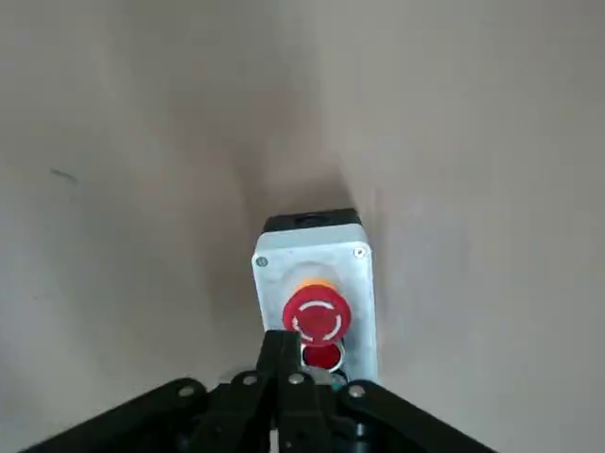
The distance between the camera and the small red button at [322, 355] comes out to 0.23 m.
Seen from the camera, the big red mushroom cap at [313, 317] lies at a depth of 0.21 m.
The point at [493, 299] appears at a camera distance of 0.30 m.
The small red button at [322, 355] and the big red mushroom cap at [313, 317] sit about 0.03 m from each other.
